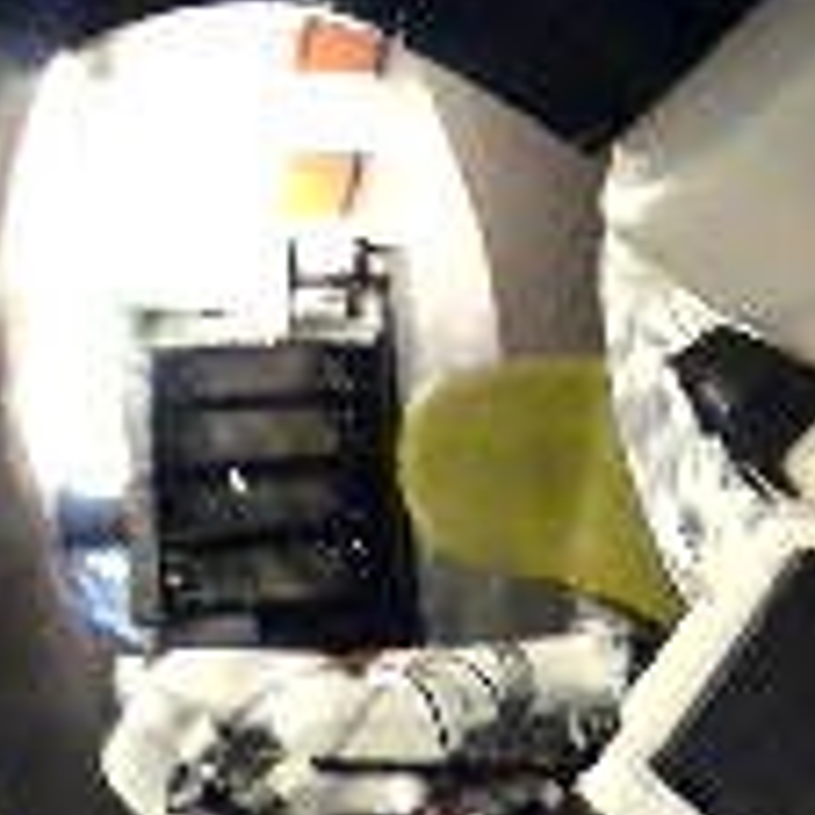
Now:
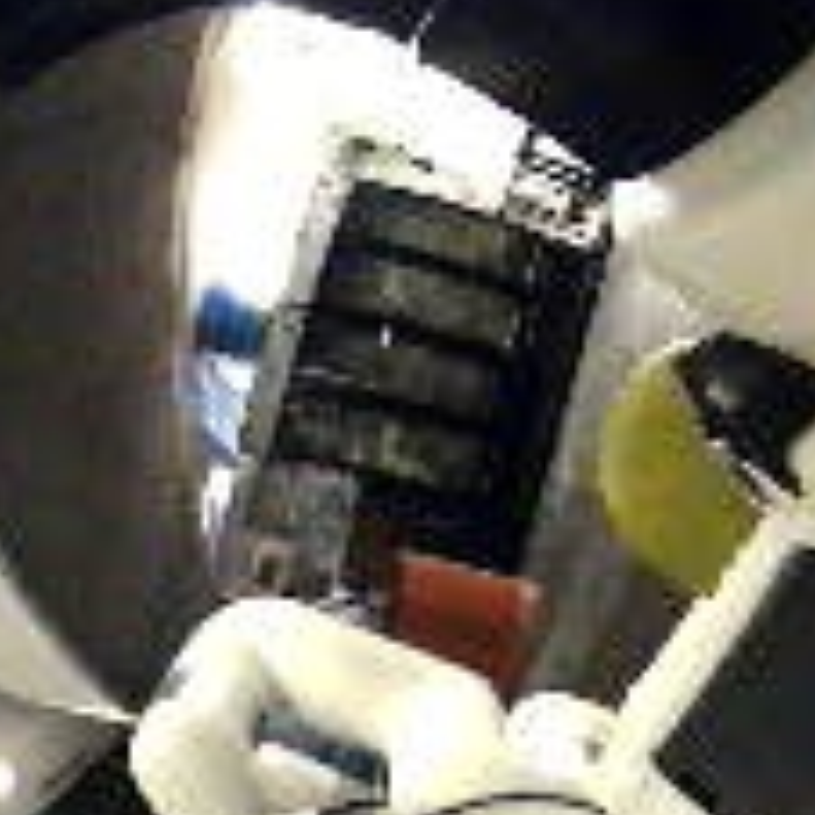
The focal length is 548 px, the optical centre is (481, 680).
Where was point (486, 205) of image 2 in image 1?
[275, 336]
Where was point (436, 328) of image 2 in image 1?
[271, 458]
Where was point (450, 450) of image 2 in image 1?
[322, 561]
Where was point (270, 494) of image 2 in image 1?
hidden
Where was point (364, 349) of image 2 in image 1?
[216, 498]
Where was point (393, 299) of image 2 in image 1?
[226, 444]
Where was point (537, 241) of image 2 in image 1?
[328, 350]
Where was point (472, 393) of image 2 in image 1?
[322, 503]
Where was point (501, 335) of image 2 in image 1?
[329, 446]
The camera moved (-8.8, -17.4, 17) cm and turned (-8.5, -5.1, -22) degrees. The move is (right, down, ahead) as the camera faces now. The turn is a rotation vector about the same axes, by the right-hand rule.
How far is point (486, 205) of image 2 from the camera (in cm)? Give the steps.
In image 1: (275, 336)
Lens distortion: too large to triangulate
Depth ≈ 291.1 cm
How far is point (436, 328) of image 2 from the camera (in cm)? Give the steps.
In image 1: (271, 458)
Lens distortion: too large to triangulate
Depth ≈ 312.5 cm
